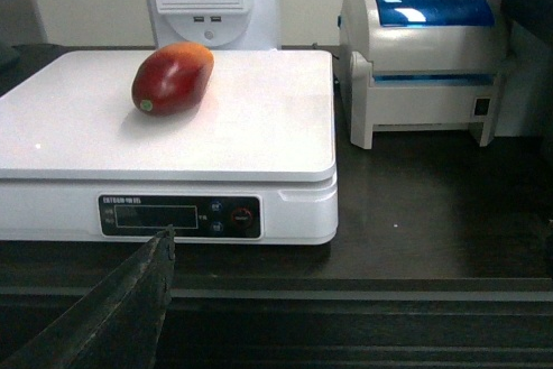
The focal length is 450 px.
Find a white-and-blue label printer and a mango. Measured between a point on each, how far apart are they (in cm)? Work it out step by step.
White-and-blue label printer: at (426, 58), depth ≈ 48.7 cm
Mango: at (172, 79), depth ≈ 40.4 cm
Gap across the image ≈ 25.0 cm
Depth gap = 48.7 − 40.4 = 8.3 cm
Total distance = √(gap across the image² + depth gap²) = √(25.0² + 8.3²) = 26.3 cm
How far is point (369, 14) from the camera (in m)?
0.491
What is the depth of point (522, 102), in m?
0.531
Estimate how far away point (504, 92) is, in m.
0.520
